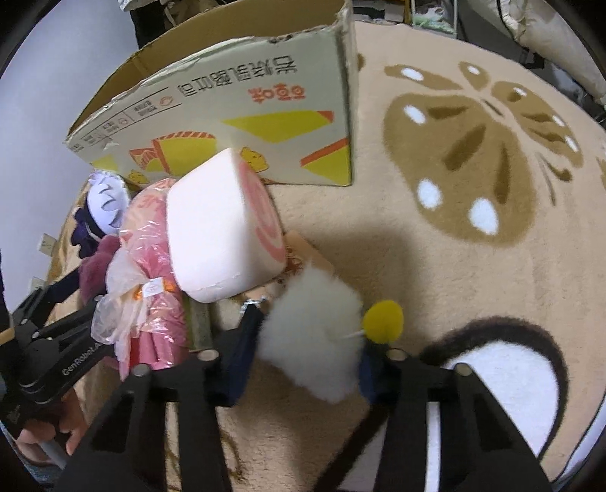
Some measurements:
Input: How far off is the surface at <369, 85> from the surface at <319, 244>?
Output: 176 millimetres
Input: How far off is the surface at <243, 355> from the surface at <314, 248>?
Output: 79 millimetres
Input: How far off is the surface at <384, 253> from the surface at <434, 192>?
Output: 59 millimetres
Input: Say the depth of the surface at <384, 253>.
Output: 134 millimetres
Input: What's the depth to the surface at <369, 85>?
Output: 184 millimetres
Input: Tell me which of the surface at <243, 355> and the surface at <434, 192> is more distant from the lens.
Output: the surface at <434, 192>
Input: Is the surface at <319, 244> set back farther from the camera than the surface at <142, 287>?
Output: yep
